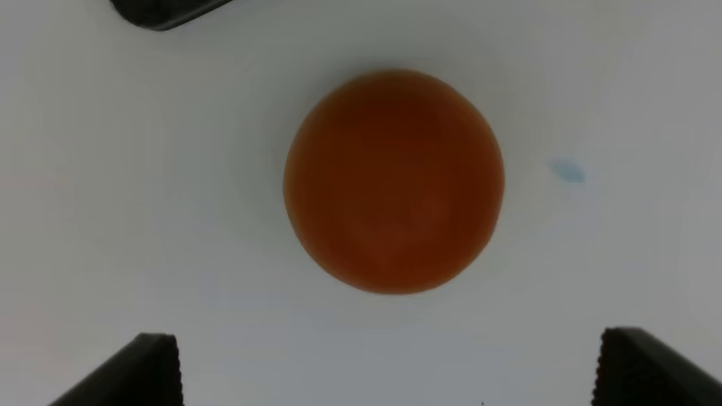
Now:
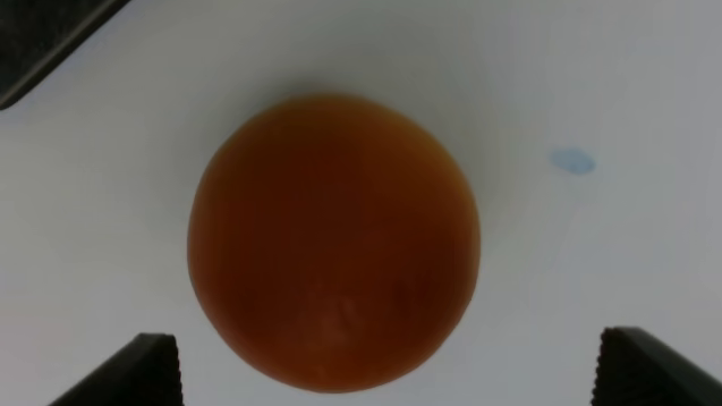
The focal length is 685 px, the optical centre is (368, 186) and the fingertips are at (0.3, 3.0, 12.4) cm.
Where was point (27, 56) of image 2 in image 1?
out of view
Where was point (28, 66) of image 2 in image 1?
out of view
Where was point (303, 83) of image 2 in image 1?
[382, 64]
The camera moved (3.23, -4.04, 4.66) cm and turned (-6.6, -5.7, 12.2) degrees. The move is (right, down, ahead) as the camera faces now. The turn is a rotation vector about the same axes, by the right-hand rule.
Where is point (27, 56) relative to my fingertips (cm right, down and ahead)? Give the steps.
Match in image 1: out of view, so can't triangulate
Estimated depth ≈ 14.1 cm
Right of the camera = (x − centre x) × depth ÷ focal length = (27 − 368) × 14.1 ÷ 685 = -7.0 cm
Down from the camera = (y − centre y) × depth ÷ focal length = (56 − 186) × 14.1 ÷ 685 = -2.7 cm
From the fingertips = (right, down, depth) − fingertips = (-7.0, -2.7, 14.1) − (0.3, 3.0, 12.4) = (-7.3, -5.7, 1.7) cm
Would closing now pinch that exact spot? no
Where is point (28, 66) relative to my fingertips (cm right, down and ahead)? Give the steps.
Match in image 1: out of view, so can't triangulate
Estimated depth ≈ 14.2 cm
Right of the camera ≈ -6.9 cm
Down from the camera ≈ -2.4 cm
From the fingertips = (right, down, depth) − fingertips = (-6.9, -2.4, 14.2) − (0.3, 3.0, 12.4) = (-7.2, -5.4, 1.8) cm
Would closing now pinch that exact spot? no
